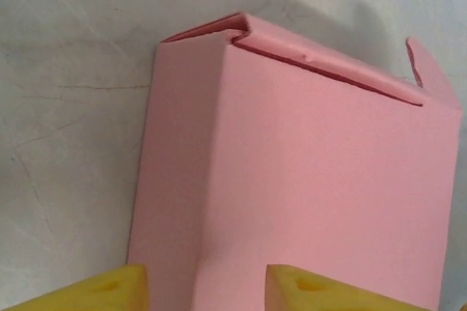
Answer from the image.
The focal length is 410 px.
For alignment with the paper box seen at [290, 152], the direction of travel is right.
In end-effector coordinates, the vertical delta from the gripper's pointing axis to the paper box seen at [290, 152] is 1.5 centimetres up.
Counting only the direction the gripper points, the paper box seen at [290, 152] is ahead of the jaw tips by 3.7 centimetres.
